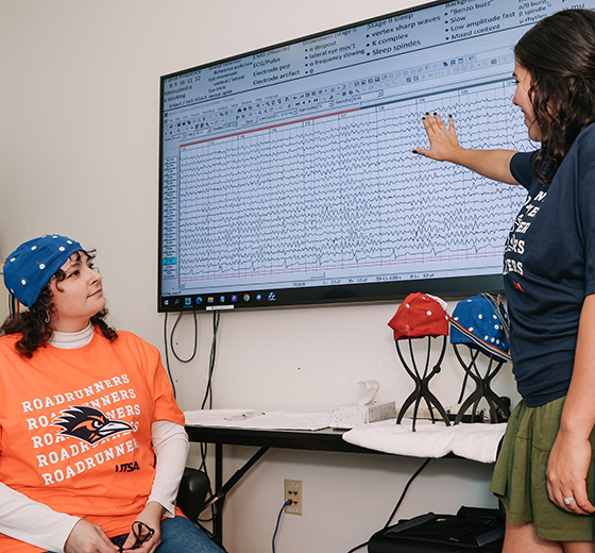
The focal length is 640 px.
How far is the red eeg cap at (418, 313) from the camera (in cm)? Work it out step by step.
Edge pixels: (387, 324), (449, 324)
Physical size ~ 16.5 cm
Size in pixels = 449 - 387 = 62 px
Distance from the camera = focal length * physical size / size in pixels = 640 * 16.5 / 62 = 170.3 cm
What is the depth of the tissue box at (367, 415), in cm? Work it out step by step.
Edge pixels: (330, 419), (396, 412)
Physical size ~ 19.0 cm
Size in pixels = sqrt((396 - 330)**2 + (419 - 412)**2) = 66 px
Distance from the camera = focal length * physical size / size in pixels = 640 * 19.0 / 66 = 184.2 cm
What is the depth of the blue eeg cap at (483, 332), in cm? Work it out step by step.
Edge pixels: (487, 293), (487, 355)
Physical size ~ 16.1 cm
Size in pixels = 355 - 293 = 62 px
Distance from the camera = focal length * physical size / size in pixels = 640 * 16.1 / 62 = 166.2 cm
